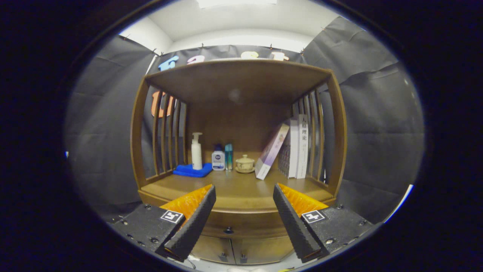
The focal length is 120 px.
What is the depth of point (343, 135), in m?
0.214
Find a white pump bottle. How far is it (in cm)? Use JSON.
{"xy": [196, 151], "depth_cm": 48.0}
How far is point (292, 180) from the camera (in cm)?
37.5
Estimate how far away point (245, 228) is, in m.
0.202
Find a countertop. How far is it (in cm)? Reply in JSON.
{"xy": [241, 190], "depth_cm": 31.7}
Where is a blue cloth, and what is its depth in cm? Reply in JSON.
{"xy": [192, 170], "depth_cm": 41.8}
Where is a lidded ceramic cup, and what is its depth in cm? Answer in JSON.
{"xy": [245, 164], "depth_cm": 47.5}
